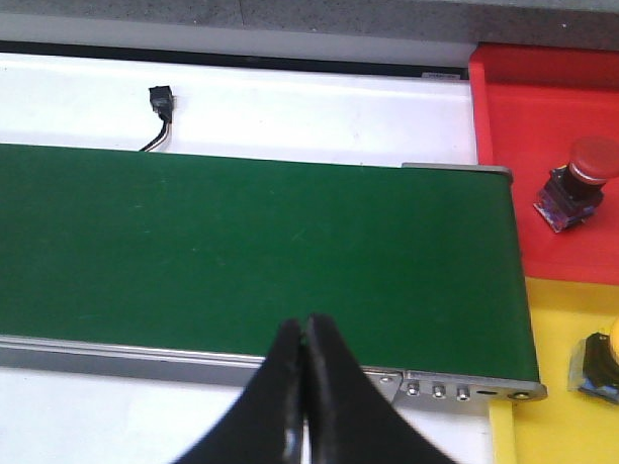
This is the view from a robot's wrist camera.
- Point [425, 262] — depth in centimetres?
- about 32.3 centimetres
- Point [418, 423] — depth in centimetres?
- about 33.8 centimetres
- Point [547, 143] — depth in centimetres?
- about 46.1 centimetres
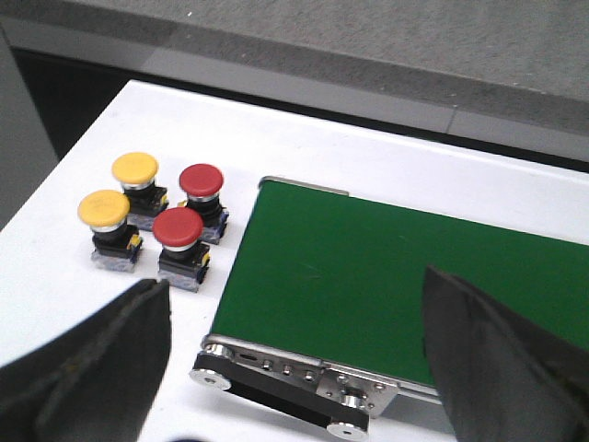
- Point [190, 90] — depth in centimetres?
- about 60.1 centimetres
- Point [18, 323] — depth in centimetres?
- about 36.5 centimetres
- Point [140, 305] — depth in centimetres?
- about 9.4 centimetres
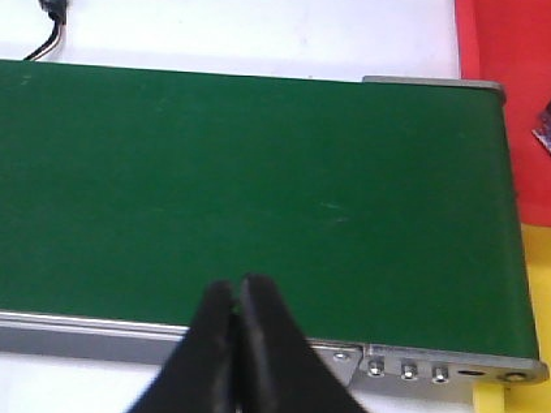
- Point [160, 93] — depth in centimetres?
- about 35.3 centimetres
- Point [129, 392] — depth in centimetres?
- about 34.6 centimetres
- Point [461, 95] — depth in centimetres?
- about 35.8 centimetres
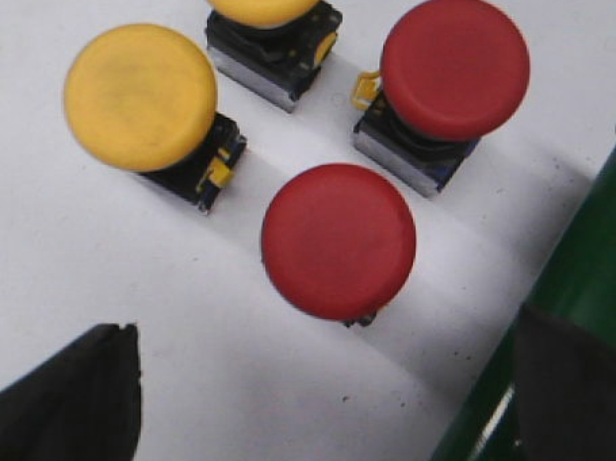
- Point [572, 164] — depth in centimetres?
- about 24.1 centimetres
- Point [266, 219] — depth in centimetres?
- about 16.4 centimetres
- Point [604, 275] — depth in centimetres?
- about 16.6 centimetres
